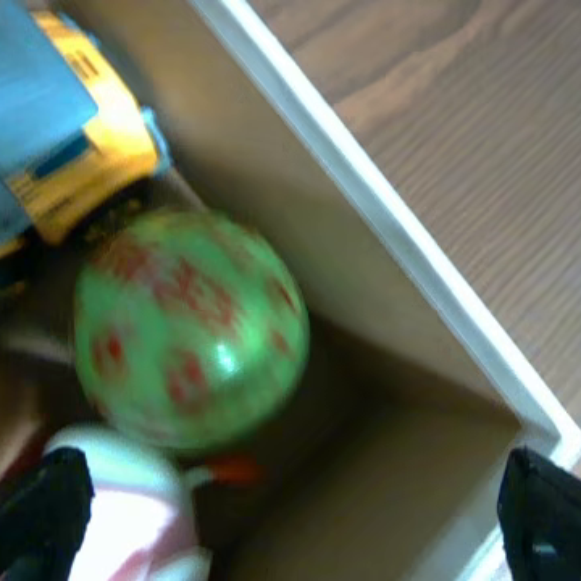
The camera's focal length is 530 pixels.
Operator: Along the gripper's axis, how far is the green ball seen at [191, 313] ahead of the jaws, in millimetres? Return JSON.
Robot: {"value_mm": 37}
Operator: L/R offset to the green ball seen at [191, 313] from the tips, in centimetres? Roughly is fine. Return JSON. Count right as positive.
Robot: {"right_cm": -2}
